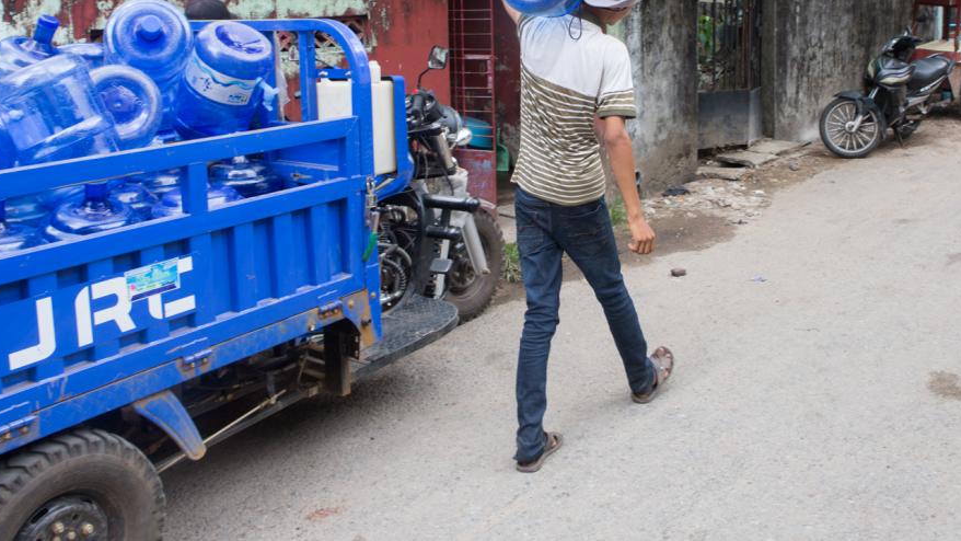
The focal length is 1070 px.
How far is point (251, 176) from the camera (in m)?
4.12
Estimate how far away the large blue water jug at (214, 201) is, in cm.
372.3
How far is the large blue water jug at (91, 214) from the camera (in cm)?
346.9
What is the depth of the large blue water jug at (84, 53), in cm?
425.4
